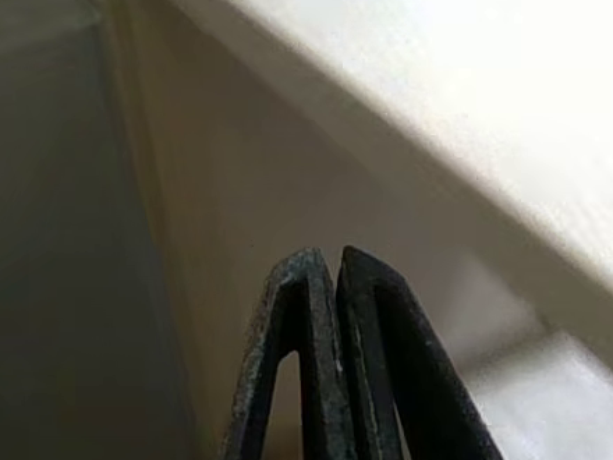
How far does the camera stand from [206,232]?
40.89 inches

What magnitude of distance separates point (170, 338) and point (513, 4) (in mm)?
594

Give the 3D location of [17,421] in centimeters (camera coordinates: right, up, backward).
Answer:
(-30.7, -20.2, -94.0)

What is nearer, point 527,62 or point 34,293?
point 527,62

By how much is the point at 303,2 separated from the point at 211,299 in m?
0.605

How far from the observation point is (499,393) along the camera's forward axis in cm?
142.3

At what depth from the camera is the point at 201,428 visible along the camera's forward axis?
3.841ft

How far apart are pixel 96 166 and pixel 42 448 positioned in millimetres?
339

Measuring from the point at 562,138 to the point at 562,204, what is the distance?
0.165 ft

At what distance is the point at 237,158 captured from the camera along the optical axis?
1.007 meters

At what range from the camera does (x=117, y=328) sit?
94.4cm

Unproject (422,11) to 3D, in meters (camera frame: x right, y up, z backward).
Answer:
(0.063, 0.119, -0.517)

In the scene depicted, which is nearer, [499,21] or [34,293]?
[499,21]

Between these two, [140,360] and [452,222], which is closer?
[452,222]

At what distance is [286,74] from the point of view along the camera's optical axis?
0.520 meters

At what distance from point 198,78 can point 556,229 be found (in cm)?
63.8

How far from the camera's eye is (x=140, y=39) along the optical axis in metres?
0.880

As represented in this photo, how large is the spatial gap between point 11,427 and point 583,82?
72.1 centimetres

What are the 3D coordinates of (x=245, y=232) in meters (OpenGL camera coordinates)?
(-0.072, -0.003, -1.067)

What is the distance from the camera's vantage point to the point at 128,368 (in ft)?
3.206

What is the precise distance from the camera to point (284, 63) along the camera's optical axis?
515 mm
